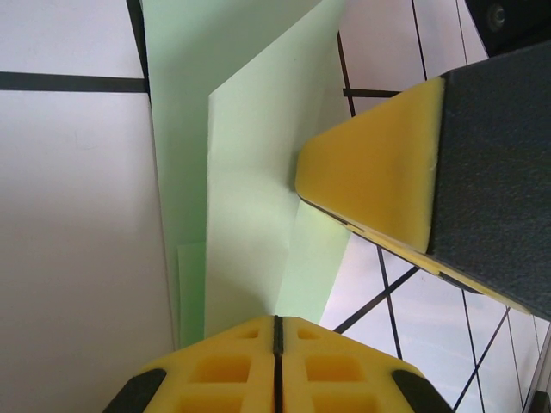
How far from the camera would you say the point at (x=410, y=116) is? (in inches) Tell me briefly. 2.6 inches or so.
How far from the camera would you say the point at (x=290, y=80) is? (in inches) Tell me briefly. 4.2 inches or so.
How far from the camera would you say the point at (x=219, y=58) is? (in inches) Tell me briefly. 4.4 inches or so.
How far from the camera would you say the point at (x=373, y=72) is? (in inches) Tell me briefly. 7.1 inches or so.
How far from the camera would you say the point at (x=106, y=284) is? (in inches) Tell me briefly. 3.2 inches or so.
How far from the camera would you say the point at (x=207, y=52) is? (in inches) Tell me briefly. 4.3 inches or so.
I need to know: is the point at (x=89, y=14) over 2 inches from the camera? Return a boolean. true
